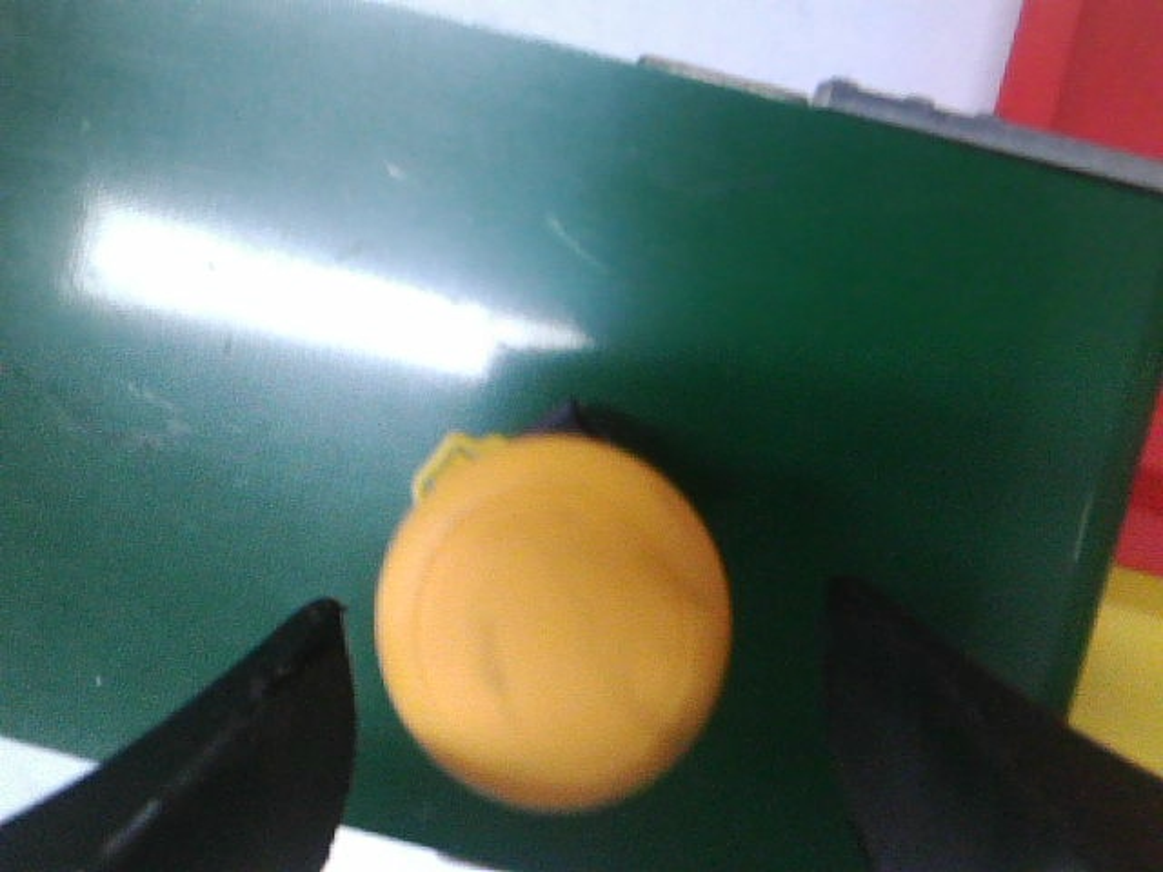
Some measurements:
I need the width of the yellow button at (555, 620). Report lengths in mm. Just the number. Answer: 41
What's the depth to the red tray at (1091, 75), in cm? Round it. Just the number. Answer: 23
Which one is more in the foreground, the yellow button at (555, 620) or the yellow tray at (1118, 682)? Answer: yellow button
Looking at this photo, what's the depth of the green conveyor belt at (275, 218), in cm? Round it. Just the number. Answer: 17
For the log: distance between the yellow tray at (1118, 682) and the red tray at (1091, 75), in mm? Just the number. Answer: 156
